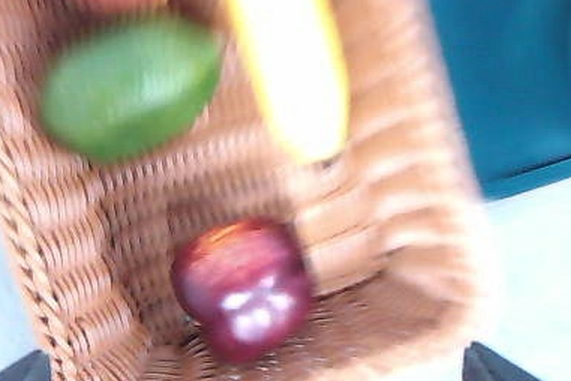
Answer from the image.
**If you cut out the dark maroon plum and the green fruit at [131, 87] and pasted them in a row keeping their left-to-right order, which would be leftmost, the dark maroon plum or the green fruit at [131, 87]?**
The green fruit.

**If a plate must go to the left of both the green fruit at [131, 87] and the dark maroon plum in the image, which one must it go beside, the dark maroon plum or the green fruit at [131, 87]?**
The green fruit.

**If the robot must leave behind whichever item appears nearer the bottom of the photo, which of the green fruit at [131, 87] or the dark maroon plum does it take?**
The green fruit.

